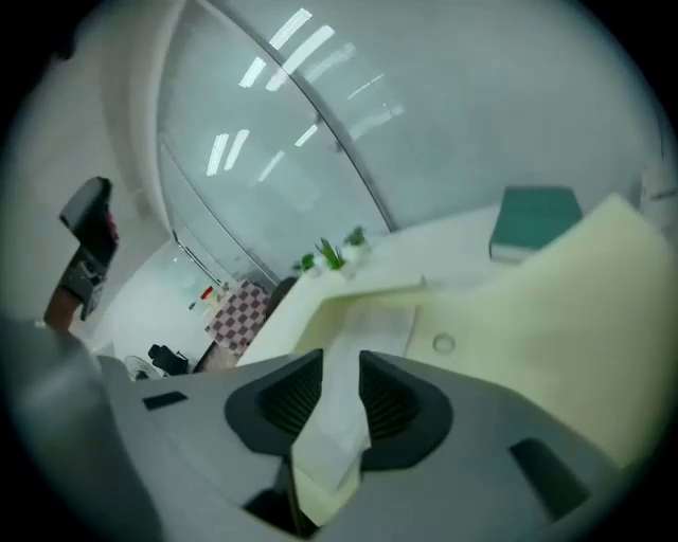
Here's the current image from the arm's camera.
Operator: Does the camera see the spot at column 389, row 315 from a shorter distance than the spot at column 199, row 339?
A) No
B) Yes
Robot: B
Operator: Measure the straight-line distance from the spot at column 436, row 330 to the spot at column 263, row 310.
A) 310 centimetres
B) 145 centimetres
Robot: B
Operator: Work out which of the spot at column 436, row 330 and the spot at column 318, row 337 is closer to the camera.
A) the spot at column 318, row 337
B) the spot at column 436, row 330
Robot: B
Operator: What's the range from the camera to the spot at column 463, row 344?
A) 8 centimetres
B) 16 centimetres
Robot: B
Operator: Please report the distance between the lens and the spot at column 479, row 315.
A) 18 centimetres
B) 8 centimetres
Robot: A
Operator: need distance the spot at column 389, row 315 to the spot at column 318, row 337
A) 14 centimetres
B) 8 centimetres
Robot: A
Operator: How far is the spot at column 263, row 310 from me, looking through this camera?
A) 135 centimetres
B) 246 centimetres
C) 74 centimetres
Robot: A
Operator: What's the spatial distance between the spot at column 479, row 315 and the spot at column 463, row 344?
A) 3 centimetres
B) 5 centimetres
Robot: B
